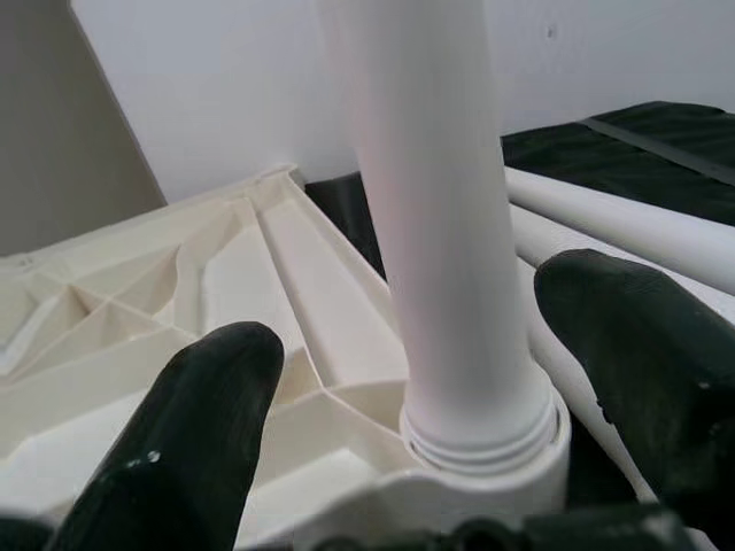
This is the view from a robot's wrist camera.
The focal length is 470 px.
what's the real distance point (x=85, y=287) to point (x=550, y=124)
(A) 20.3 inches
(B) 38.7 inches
(A) 20.3 inches
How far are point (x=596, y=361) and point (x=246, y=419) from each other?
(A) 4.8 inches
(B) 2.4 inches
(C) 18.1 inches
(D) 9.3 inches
(B) 2.4 inches
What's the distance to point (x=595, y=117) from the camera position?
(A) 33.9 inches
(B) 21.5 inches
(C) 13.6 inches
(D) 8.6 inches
(B) 21.5 inches
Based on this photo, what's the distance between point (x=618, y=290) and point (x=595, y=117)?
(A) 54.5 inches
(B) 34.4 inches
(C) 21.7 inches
(C) 21.7 inches
